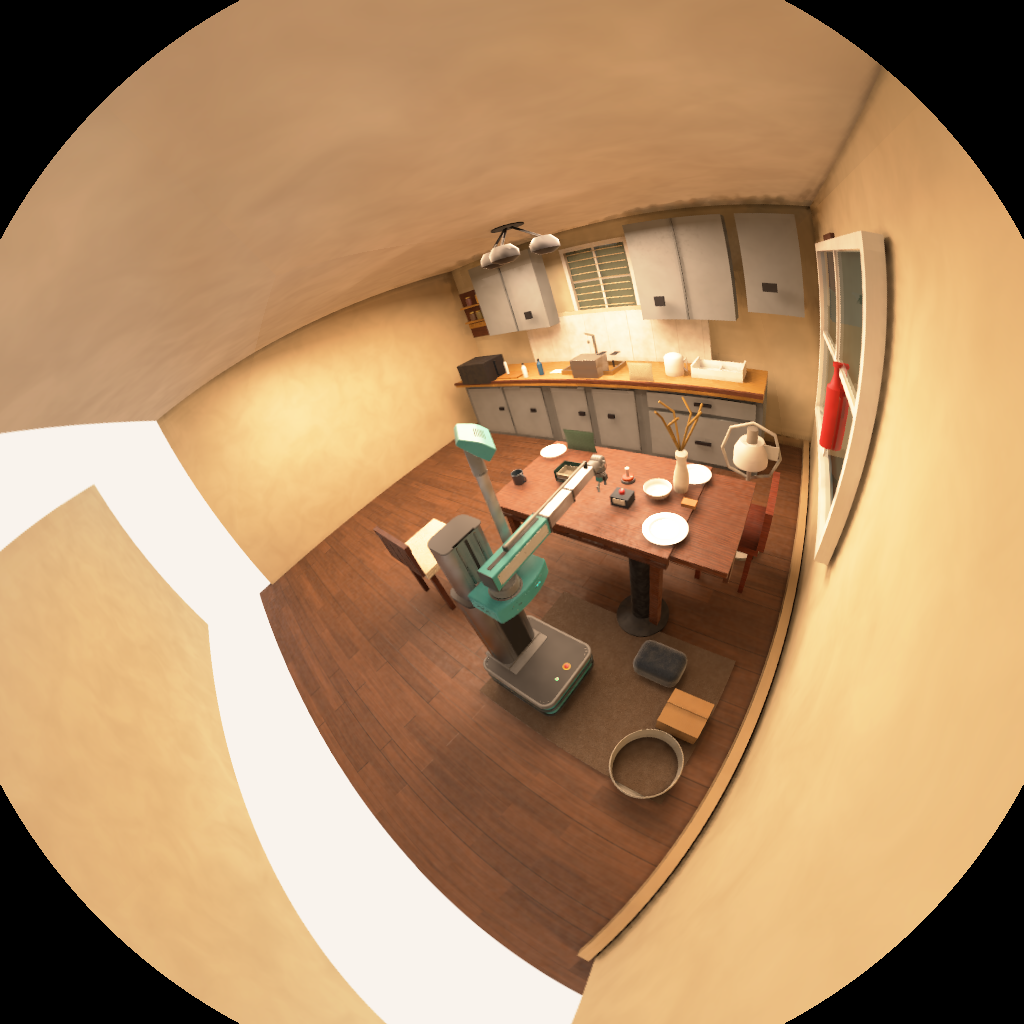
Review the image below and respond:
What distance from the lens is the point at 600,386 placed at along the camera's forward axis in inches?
139.43

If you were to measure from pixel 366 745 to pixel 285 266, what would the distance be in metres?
2.997

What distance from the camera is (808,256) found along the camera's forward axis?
5.894 ft

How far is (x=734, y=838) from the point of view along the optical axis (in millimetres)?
646

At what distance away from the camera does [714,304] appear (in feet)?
8.224

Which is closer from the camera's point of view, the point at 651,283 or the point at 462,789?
the point at 462,789

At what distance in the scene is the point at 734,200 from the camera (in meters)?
1.762

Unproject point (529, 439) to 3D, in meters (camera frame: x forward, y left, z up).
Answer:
(4.953, -0.252, 1.043)

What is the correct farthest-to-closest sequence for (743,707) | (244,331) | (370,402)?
(370,402) > (244,331) > (743,707)

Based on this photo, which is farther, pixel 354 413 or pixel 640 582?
pixel 354 413

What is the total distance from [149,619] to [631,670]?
4753 millimetres

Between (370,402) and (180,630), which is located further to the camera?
(370,402)

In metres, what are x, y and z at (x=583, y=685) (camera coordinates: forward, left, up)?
(2.012, -0.456, -1.107)

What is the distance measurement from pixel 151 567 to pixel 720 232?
7536 mm

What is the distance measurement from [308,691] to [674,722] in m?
2.914

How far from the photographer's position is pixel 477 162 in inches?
32.28

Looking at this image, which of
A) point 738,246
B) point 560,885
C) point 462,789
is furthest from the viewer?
point 738,246

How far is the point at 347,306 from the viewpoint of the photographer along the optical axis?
3836 millimetres

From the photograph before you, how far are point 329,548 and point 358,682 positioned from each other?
2326 mm

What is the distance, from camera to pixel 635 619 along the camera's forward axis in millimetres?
2219

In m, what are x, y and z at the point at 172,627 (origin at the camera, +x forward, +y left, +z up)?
(2.621, 4.095, -1.393)

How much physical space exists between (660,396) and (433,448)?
364.0 cm

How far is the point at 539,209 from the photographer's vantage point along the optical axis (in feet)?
6.179
